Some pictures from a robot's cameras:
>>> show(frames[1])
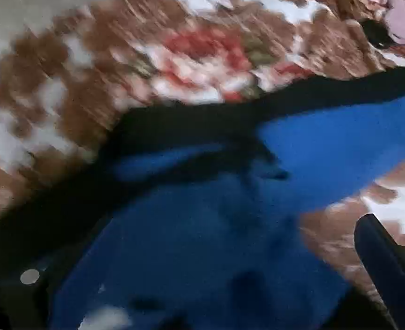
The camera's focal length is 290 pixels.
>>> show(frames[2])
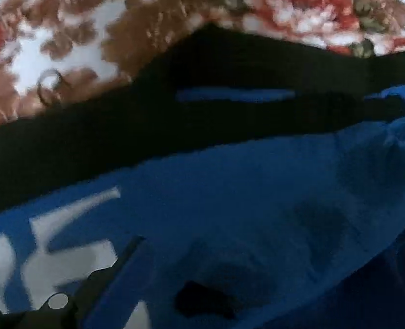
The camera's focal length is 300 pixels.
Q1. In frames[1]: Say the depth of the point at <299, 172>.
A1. Maybe 36.3 cm.

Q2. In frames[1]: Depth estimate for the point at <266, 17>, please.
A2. I'd estimate 52.6 cm.

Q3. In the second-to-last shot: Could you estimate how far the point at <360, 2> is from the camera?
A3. That's 55.9 cm.

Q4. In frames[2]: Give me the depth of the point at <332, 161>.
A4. That's 21.1 cm.

